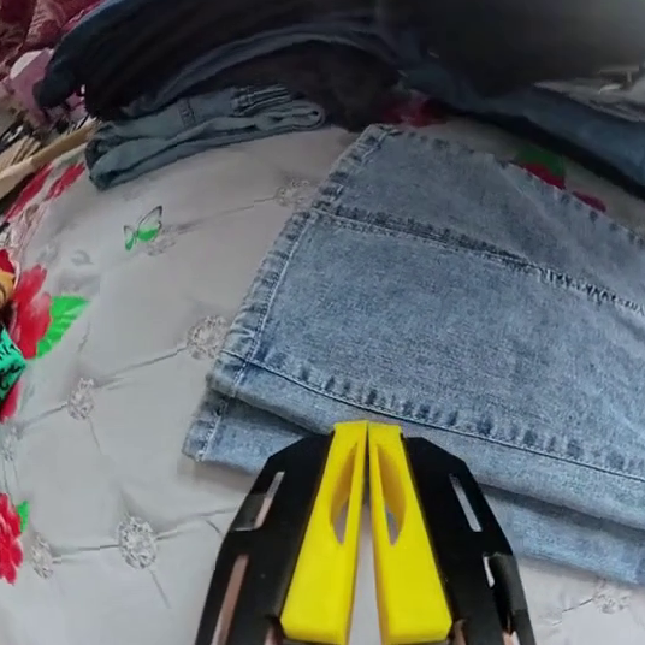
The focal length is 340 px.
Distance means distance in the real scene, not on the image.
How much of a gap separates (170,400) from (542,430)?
0.232 m

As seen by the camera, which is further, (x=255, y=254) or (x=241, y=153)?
(x=241, y=153)

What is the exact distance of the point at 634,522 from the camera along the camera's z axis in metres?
0.113

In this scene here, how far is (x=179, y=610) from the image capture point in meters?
0.145

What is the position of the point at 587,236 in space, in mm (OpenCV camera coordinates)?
(201, -83, 218)

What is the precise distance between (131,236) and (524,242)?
33.5 centimetres

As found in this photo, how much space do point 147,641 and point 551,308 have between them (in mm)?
347

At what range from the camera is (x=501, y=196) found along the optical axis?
0.246 m

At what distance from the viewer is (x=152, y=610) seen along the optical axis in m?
0.147

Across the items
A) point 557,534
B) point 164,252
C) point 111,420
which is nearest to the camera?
point 557,534

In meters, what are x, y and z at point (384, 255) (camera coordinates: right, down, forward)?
(0.041, -0.047, 0.232)

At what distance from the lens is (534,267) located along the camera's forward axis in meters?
0.210

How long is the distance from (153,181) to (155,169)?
2.5 cm

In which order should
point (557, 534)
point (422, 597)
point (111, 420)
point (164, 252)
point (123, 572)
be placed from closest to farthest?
point (422, 597) < point (557, 534) < point (123, 572) < point (111, 420) < point (164, 252)

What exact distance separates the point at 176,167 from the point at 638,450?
474mm

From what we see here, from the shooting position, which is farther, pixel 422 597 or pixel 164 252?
pixel 164 252

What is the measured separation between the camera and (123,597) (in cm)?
15.4

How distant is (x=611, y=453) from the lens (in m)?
0.139

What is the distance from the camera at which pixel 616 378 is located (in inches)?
6.39

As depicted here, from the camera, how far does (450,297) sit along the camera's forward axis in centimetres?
20.7

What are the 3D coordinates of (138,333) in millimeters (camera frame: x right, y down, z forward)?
(-140, 1, 246)

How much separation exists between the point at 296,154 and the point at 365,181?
83mm

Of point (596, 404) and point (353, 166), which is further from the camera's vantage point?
point (353, 166)
